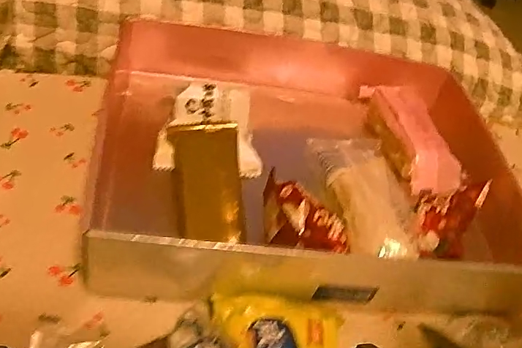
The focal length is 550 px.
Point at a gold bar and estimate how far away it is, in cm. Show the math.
Pixel: (208, 191)
Edges: (175, 186), (240, 181)
Span in pixels = √((240 - 175)² + (186 - 181)²) = 65 px
Actual span ≈ 3.6 cm
Distance = focal length · actual span / span in pixels = 550 · 3.6 / 65 = 30.5 cm
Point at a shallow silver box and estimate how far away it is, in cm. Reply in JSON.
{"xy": [305, 85], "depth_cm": 39.0}
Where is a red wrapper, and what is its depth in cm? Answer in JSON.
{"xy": [297, 220], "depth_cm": 25.7}
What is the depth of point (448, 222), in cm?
28.2
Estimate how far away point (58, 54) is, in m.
0.375
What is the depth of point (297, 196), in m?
0.266
